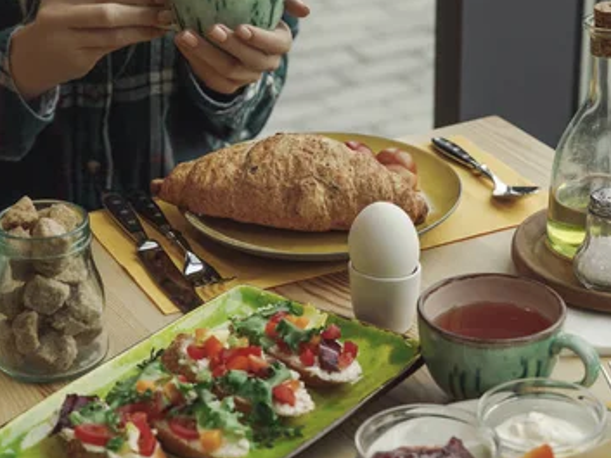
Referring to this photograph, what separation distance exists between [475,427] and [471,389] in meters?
0.10

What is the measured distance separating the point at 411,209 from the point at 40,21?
461 millimetres

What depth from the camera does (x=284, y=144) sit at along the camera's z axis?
5.16 ft

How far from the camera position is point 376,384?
1.23 metres

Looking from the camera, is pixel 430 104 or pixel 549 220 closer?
pixel 549 220

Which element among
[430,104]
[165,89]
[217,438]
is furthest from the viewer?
[430,104]

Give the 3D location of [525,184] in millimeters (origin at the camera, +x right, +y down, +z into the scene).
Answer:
(268, -55, 1652)

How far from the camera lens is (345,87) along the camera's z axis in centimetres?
342

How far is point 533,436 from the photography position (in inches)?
42.9

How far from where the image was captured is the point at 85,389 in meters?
1.23

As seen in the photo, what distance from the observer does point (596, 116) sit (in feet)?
4.73

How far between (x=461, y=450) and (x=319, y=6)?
2.54m

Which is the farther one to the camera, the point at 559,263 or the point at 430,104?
the point at 430,104

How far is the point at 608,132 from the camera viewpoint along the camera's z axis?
1.44 m

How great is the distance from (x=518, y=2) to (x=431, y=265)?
1.38 metres

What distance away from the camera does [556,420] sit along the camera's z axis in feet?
3.66

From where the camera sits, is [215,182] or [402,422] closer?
[402,422]

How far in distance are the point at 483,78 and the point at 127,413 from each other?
5.89 ft

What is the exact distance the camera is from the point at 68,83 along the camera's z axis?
1833 mm

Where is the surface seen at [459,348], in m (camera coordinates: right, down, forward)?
(0.13, 0.10, 1.18)

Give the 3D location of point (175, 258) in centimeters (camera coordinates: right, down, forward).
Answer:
(-14, 3, 151)

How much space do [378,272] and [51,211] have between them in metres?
0.32

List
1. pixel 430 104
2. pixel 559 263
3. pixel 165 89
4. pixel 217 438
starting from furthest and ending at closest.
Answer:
pixel 430 104 → pixel 165 89 → pixel 559 263 → pixel 217 438
